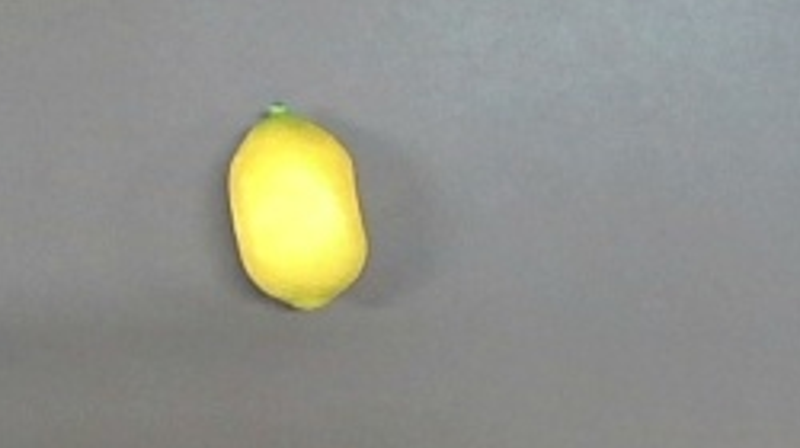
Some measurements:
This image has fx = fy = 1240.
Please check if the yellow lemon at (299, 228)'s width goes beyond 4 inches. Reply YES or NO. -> NO
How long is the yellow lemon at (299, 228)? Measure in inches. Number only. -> 4
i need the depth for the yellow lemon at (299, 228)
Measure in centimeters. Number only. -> 54
